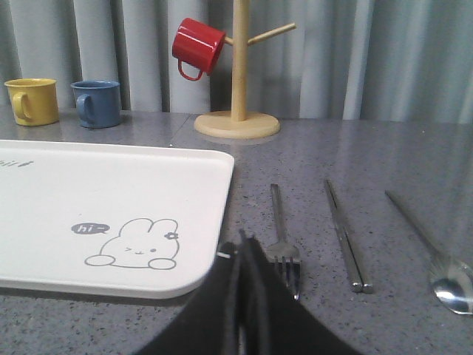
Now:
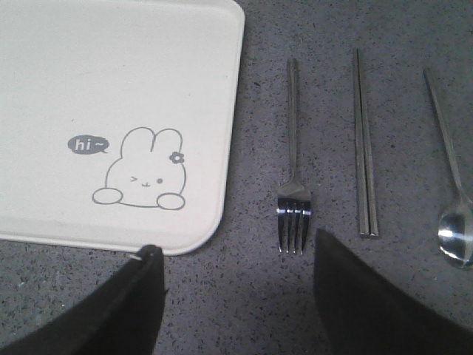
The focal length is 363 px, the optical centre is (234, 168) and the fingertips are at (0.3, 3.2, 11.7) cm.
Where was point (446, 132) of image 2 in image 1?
[417, 223]
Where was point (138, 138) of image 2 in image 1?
[137, 224]
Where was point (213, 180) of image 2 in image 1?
[205, 249]
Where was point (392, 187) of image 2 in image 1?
[378, 257]
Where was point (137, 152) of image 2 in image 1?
[134, 233]
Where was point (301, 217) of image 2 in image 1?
[291, 267]
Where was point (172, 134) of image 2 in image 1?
[169, 222]
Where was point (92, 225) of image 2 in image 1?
[80, 280]
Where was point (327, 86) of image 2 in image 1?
[305, 198]
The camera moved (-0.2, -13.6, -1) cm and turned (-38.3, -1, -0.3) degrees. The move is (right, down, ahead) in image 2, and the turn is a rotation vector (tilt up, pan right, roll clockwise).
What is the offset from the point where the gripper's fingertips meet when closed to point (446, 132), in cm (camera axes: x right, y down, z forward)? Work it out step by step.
Match in image 1: (417, 223)
Lens distortion: small
With the camera's turn undone = (417, 223) rotated by (38.3, 1, 0.3) degrees = (452, -38)
Shift in y = -38 - 132 = -170 px
Pixels from centre = -38 - 168 = -206 px
Depth = (focal length * move down - pixels from centre * move ahead) / shift = (363 * (-13.6) - (-206) * (-1)) / (-170) = (-4936.8 - 206) / (-170) = -5142.8 / (-170) = 30.3 cm
Right of the camera: about 17.5 cm
Down from the camera: about -3.0 cm
From the fingertips = (right, down, depth) - fingertips = (17.5, -3.0, 30.3) - (0.3, 3.2, 11.7) = (17.2, -6.2, 18.6) cm
Would closing now pinch that exact spot? no
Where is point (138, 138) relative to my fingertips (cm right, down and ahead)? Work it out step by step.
Match in image 1: (137, 224)
Lens distortion: small
With the camera's turn undone = (137, 224) rotated by (38.3, 1, 0.3) degrees = (132, -38)
Shift in y = -38 - 138 = -176 px
Pixels from centre = -38 - 168 = -206 px
Depth = (focal length * move down - pixels from centre * move ahead) / shift = (363 * (-13.6) - (-206) * (-1)) / (-176) = (-4936.8 - 206) / (-176) = -5142.8 / (-176) = 29.2 cm
Right of the camera = (x - centre x) * depth / focal length = (138 - 234) * 29.2 / 363 = -7.7 cm
Down from the camera = (y - centre y) * depth / focal length = (138 - 168) * 29.2 / 363 = -2.4 cm
From the fingertips = (right, down, depth) - fingertips = (-7.7, -2.4, 29.2) - (0.3, 3.2, 11.7) = (-8.0, -5.6, 17.5) cm
Would closing now pinch that exact spot? no
